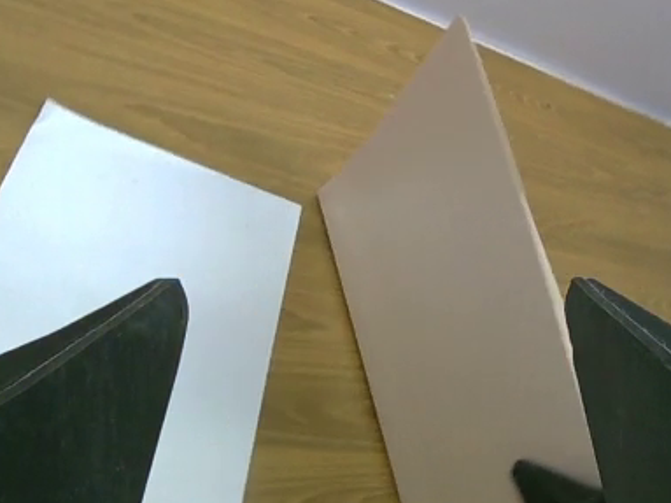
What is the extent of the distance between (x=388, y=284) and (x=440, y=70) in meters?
0.160

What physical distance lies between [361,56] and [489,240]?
0.365 m

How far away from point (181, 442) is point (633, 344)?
15.95 inches

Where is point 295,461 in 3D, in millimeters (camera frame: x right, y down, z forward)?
(-27, 148, 497)

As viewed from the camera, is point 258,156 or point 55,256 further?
point 258,156

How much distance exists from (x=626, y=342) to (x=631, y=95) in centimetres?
89.3

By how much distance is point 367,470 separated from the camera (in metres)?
0.518

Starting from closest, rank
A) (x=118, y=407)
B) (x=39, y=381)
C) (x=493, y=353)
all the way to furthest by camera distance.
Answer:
(x=39, y=381) < (x=118, y=407) < (x=493, y=353)

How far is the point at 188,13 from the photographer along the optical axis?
2.007ft

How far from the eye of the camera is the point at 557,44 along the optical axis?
2.672ft

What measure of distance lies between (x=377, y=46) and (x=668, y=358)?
0.656 meters

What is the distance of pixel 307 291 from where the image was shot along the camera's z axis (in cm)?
55.5

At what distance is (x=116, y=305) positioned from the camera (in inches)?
5.18

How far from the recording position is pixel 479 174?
1.289 feet

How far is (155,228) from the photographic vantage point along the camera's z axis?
0.518 meters

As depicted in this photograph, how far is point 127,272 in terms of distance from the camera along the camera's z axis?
49.6cm

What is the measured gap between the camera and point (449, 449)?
0.444 m

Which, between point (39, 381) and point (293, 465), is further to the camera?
point (293, 465)

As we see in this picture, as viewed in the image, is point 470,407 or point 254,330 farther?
point 254,330

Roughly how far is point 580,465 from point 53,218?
371 mm

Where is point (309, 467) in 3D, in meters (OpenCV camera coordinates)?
(-0.018, 0.153, 0.500)

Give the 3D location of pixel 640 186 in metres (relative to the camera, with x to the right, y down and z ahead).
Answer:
(0.387, -0.082, 0.835)

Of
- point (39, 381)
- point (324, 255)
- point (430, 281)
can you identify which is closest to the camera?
point (39, 381)
